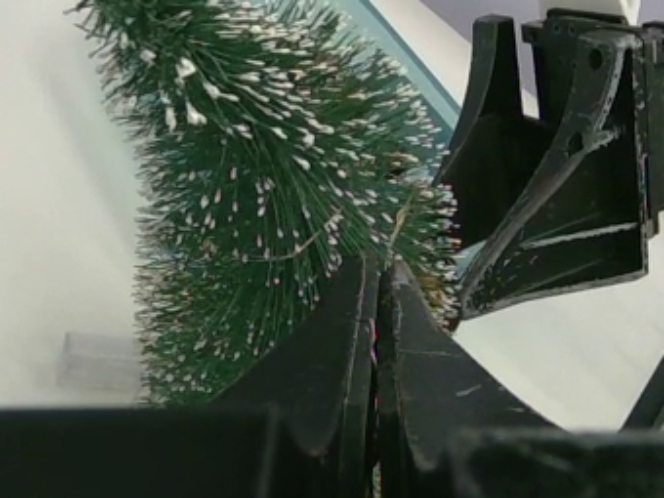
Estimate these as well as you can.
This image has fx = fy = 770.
Looking at this photo, what's the depth of the point at (618,366)? -> 646 millimeters
Which is closer to the camera if you compare the point at (90,196) and the point at (647,348)? -> the point at (90,196)
Calculate the distance from the point at (51,252) to the point at (90,196). -> 58 millimeters
How far back from the lens is the point at (51,252)? -> 517 millimeters
